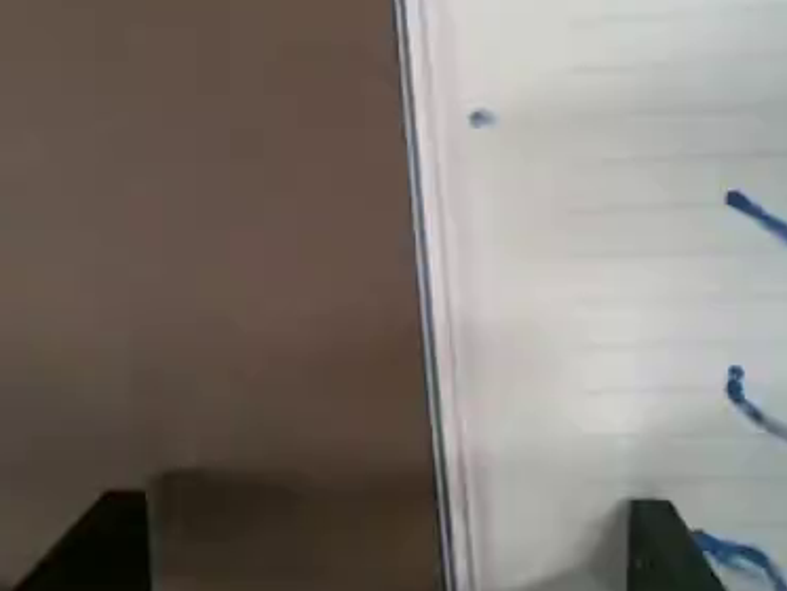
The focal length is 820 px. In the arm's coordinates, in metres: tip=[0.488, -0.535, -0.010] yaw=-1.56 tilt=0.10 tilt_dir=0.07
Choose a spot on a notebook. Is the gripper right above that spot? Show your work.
Notebook: pixel (758, 125)
Where the gripper would land: (392, 507)
Error right in the image: about 0.062 m
Error up in the image: about 0.070 m
Image right, in the arm's axes = (cos(yaw), sin(yaw)) = (cos(-1.56), sin(-1.56)) = (0.011, -1.000)
Image up, in the arm's axes = (-sin(yaw), cos(yaw)) = (1.000, 0.011)
Move = error right * image right + error up * image up = 0.062 * (0.011, -1.000) + 0.070 * (1.000, 0.011) = (0.071, -0.061) m
Goal = tip + move = (0.488, -0.535) + (0.071, -0.061) = (0.559, -0.596) m
Length of the move = sqrt(0.071^2 + (-0.061)^2) = 0.094 m
Lined up (within 0.02 m)? 0.094 >= 0.02, so no
